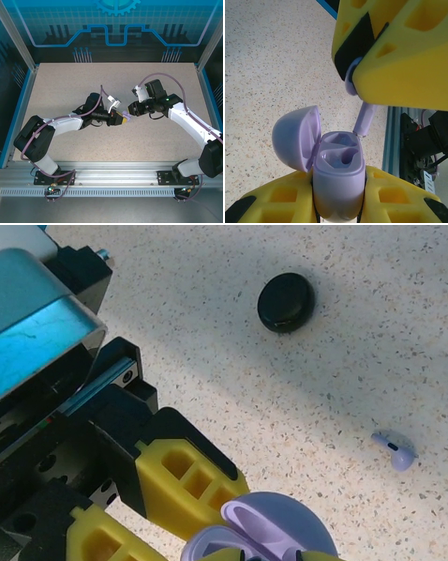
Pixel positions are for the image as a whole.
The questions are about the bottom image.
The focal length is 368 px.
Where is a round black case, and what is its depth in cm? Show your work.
Pixel: (286, 302)
Endpoints: (264, 325), (308, 281)
Span in the image = sqrt((308 - 264)^2 + (325 - 281)^2) = 62 px
Physical span: about 4.8 cm
Distance = focal length * physical span / span in the image = 368 * 4.8 / 62 = 28.5 cm
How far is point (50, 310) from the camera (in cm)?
7.2
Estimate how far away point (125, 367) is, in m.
0.15
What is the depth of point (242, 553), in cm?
8.7
